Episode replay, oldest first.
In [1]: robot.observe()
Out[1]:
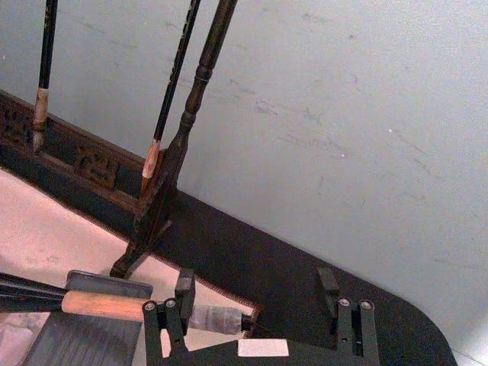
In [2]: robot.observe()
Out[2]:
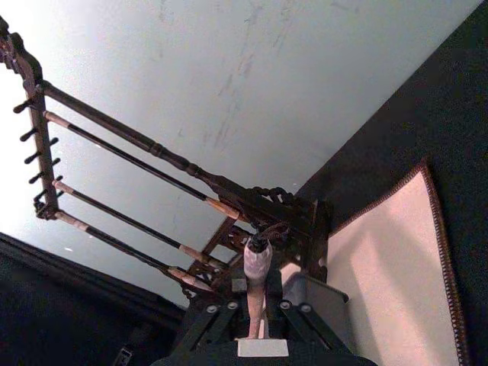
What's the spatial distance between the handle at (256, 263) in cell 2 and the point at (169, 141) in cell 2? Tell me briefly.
40.9 cm

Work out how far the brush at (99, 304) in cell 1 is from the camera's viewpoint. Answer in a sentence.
It's roughly 18.6 cm from the lens.

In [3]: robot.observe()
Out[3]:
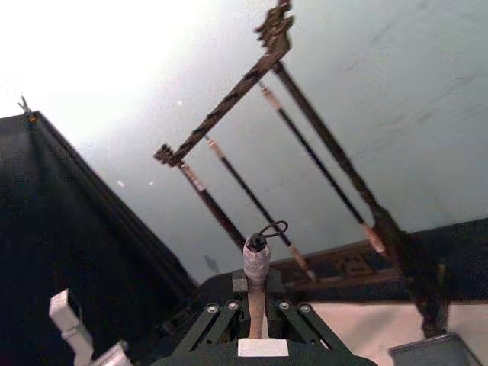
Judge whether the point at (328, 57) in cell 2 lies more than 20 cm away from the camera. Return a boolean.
true

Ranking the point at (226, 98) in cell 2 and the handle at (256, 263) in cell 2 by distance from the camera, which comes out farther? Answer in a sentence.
It's the point at (226, 98) in cell 2.

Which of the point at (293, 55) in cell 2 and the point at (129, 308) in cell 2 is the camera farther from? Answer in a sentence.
The point at (129, 308) in cell 2 sits farther back.

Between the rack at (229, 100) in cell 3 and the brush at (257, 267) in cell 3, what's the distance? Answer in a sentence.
It's about 25.1 cm.

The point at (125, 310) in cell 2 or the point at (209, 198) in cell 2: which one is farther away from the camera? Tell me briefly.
Looks like the point at (125, 310) in cell 2.

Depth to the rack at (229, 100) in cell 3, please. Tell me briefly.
Approximately 35.2 cm.

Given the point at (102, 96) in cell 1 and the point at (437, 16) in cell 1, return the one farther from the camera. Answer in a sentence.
The point at (102, 96) in cell 1 is more distant.

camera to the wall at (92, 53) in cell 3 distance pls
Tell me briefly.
73.5 cm.

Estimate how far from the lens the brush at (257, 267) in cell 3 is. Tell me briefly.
14.4 cm.

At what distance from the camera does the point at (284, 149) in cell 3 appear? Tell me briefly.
Roughly 55.8 cm from the viewpoint.

